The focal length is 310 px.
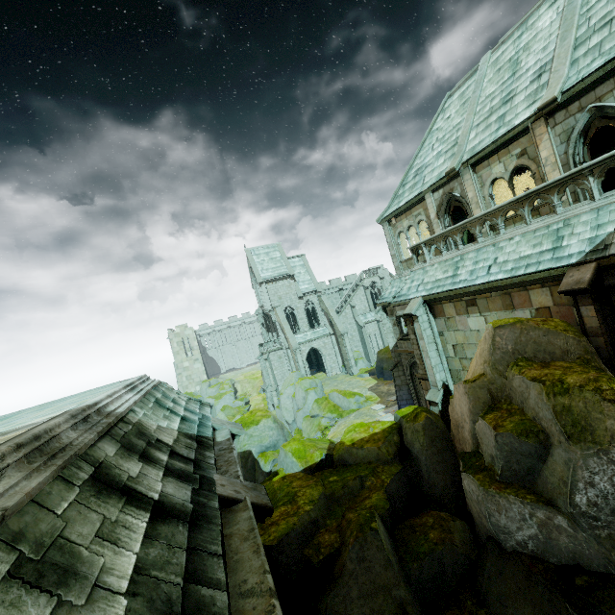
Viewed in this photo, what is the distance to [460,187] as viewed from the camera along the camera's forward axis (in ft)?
49.8

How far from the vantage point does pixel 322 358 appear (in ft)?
159

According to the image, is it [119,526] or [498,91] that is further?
[498,91]

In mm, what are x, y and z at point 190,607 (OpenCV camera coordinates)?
(-836, 2151, 2203)

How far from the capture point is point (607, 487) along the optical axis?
19.8 ft

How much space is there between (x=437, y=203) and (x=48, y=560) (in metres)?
18.6

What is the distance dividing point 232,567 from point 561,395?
7.43 meters

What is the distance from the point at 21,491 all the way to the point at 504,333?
398 inches

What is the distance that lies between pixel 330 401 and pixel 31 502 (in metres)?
29.4

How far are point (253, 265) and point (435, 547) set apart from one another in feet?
128

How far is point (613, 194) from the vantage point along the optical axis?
8.38m

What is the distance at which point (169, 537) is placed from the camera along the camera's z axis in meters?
2.80

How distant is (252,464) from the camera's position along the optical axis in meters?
14.1

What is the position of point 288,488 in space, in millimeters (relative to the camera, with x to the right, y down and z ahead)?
(-610, 5895, 10008)

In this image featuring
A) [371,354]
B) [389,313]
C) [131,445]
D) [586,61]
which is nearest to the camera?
[131,445]

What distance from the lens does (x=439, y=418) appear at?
37.0ft

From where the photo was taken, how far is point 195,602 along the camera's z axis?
227cm

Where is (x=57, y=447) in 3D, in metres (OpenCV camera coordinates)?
(-2.47, 1.38, 3.03)

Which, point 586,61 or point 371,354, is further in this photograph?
point 371,354

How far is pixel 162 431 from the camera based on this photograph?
5.28 m

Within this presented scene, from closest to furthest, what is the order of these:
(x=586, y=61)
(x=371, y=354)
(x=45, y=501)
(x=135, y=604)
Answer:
(x=135, y=604)
(x=45, y=501)
(x=586, y=61)
(x=371, y=354)

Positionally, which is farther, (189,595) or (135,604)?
(189,595)

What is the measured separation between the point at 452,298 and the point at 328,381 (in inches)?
1201
